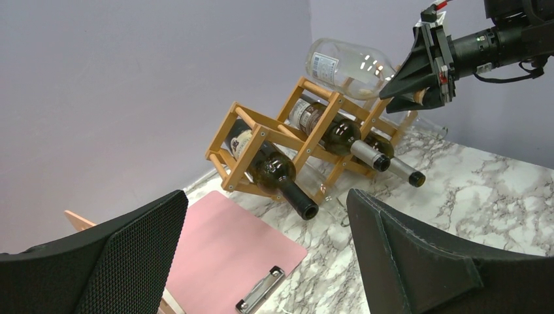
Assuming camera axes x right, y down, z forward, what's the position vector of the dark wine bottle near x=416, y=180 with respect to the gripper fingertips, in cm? (25.5, 1.7, 36.0)
